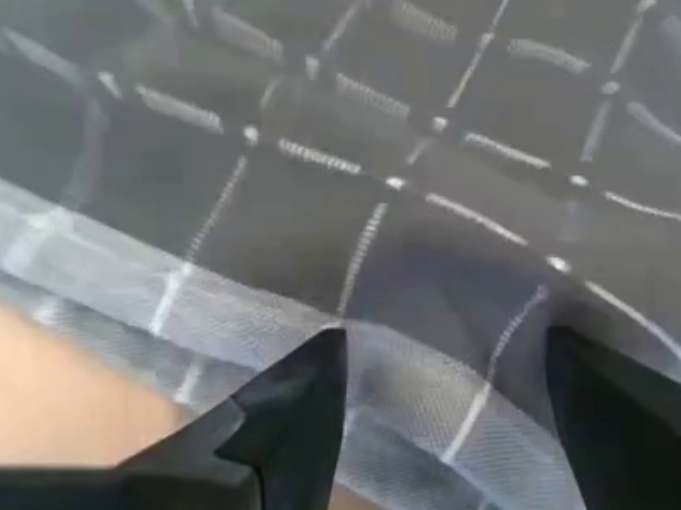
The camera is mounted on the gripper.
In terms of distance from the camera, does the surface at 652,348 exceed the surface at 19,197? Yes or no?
No
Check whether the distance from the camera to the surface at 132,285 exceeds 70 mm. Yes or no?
Yes
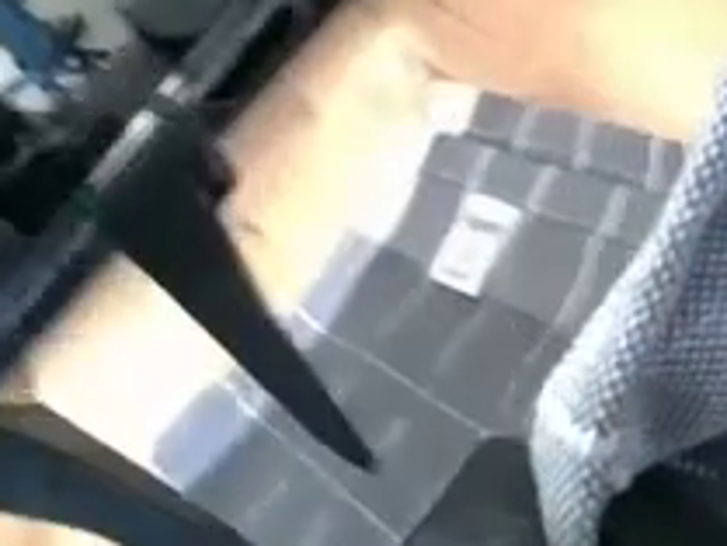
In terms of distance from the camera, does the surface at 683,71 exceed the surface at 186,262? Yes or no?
Yes
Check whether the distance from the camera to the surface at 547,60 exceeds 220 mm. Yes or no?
Yes
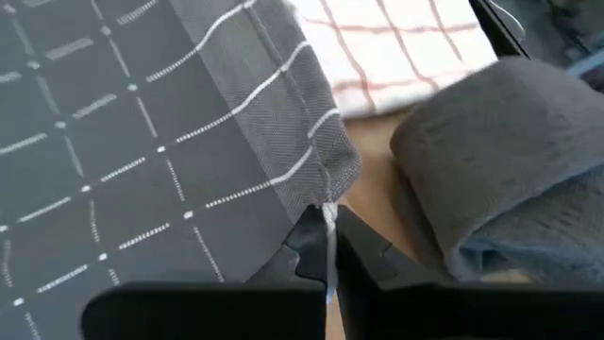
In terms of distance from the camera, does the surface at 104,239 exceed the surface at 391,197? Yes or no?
No
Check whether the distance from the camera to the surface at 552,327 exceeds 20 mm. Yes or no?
Yes
